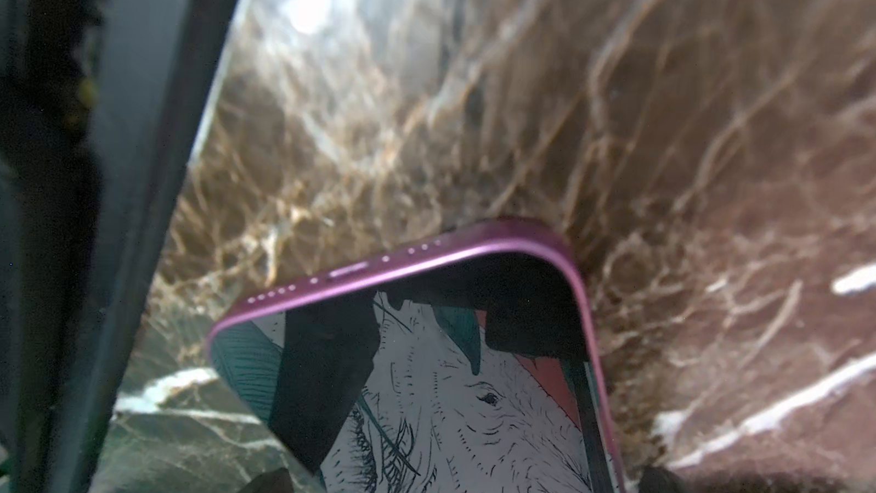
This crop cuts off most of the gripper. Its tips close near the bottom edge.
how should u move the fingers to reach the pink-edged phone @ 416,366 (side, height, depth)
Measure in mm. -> left by 10, up by 36, forward by 0
